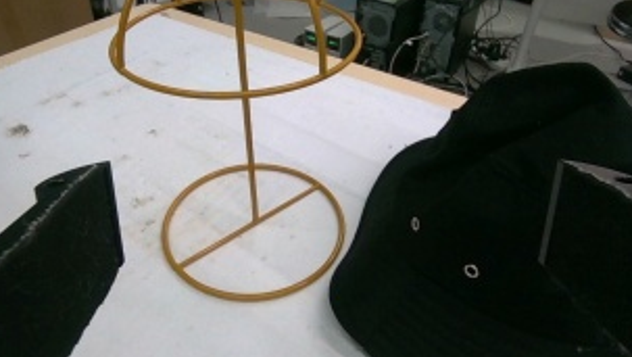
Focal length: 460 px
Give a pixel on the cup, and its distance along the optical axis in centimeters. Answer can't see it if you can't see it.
can't see it
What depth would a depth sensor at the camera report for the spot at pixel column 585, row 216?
~8.7 cm
